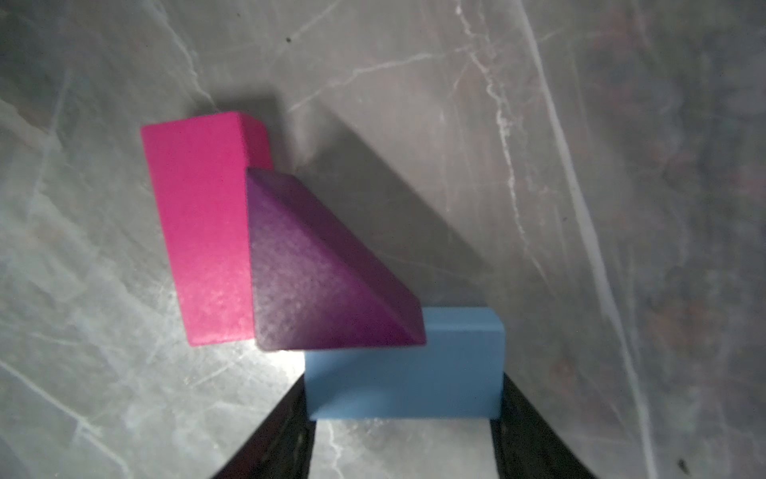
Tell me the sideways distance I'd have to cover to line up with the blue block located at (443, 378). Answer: Right by 1.6 cm.
